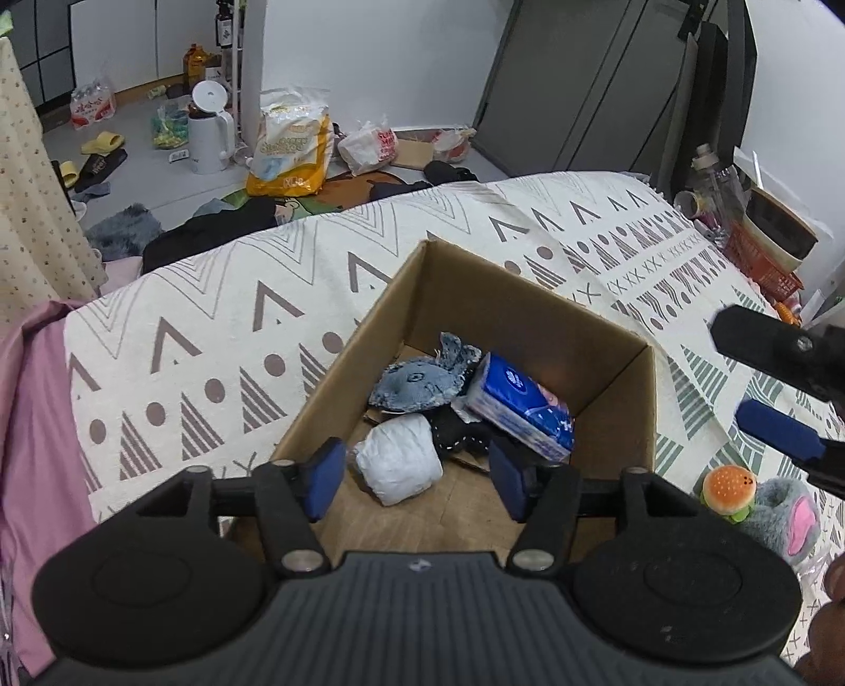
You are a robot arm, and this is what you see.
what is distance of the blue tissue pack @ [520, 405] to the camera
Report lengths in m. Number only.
0.223

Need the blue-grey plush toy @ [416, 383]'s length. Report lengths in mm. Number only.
70

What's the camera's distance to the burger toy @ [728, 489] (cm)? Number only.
21.8

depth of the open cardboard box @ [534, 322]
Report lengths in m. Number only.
0.229

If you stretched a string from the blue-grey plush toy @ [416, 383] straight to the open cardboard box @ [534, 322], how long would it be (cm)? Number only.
7.9

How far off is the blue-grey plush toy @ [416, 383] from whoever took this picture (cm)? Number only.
22.7

